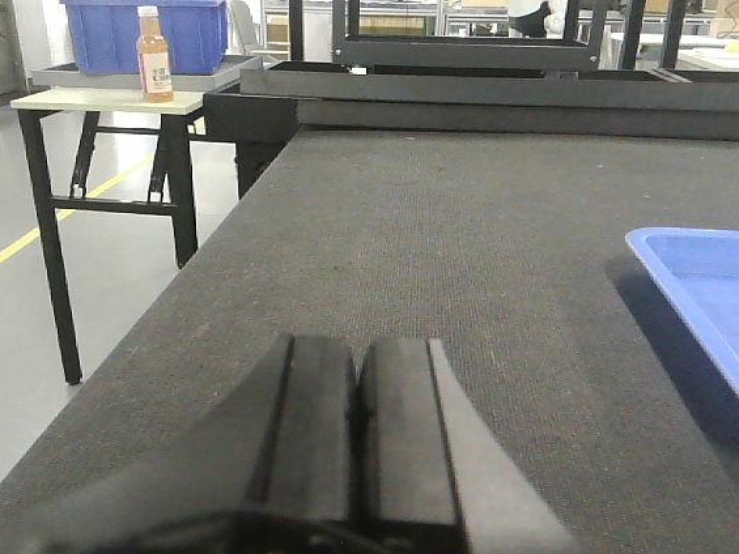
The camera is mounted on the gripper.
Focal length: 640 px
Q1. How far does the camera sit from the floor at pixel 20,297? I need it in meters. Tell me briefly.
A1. Roughly 2.52 m.

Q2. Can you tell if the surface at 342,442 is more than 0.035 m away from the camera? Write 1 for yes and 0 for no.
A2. 1

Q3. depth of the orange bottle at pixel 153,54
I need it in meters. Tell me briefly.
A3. It's about 1.24 m away.

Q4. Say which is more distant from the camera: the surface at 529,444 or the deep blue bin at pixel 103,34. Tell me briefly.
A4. the deep blue bin at pixel 103,34

